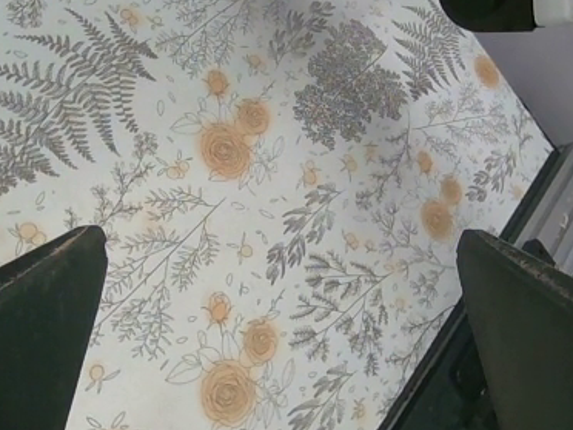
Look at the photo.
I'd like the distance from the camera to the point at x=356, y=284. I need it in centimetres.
The camera is 49.0cm from the point at x=356, y=284.
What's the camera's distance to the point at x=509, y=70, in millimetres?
Around 730mm.
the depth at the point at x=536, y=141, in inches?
Maybe 27.2in.
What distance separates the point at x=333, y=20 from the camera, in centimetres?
Somewhere near 55.6cm.
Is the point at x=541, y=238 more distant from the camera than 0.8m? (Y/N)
N
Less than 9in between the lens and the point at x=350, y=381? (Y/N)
N
